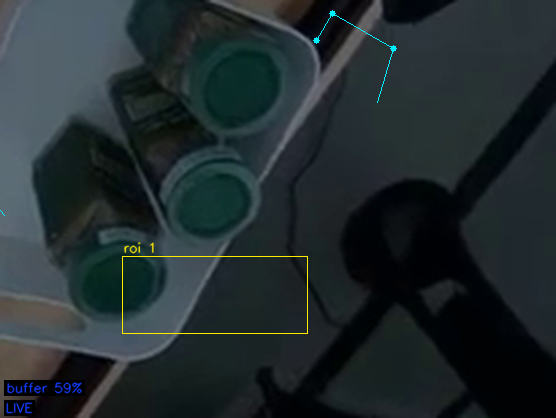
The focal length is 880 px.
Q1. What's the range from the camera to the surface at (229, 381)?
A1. Approximately 183.4 centimeters.

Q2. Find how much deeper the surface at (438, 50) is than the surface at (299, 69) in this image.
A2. Around 116.3 centimeters, I think.

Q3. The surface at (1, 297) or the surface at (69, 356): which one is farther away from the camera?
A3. The surface at (69, 356) sits farther back.

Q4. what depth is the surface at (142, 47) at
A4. About 40.9 centimeters from the camera.

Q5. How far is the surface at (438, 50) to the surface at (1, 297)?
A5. I get 123.6 centimeters.

